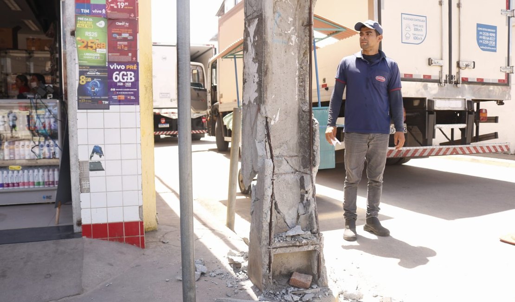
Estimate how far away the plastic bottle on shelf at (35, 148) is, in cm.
541.4
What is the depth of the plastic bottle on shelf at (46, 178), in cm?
535.5
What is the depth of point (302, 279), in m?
2.914
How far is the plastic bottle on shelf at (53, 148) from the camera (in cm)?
544.5
